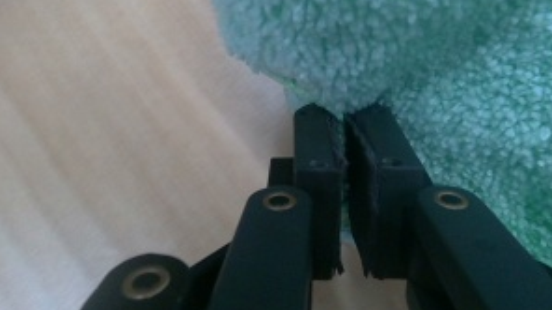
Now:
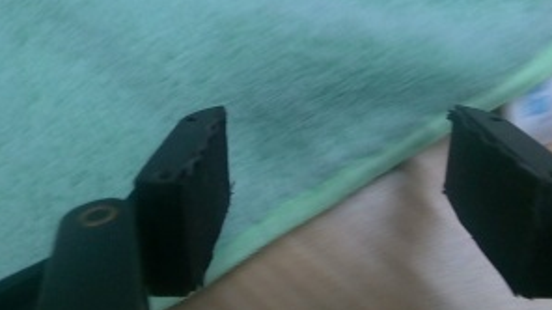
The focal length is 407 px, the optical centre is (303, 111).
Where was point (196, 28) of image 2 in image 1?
out of view
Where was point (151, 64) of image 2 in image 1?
out of view
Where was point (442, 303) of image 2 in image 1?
out of view
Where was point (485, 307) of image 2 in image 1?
out of view
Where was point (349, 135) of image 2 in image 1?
out of view
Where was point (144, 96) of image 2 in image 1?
out of view
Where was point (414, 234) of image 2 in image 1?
out of view
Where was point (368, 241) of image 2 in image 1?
out of view
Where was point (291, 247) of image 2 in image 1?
out of view
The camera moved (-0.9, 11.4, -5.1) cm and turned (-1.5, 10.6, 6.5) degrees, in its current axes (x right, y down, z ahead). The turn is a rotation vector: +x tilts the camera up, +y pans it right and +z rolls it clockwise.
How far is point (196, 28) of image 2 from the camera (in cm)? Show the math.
Same point in image 1: out of view, so can't triangulate
Depth ~ 12.9 cm
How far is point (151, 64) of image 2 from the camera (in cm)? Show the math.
Same point in image 1: out of view, so can't triangulate
Depth ~ 12.6 cm
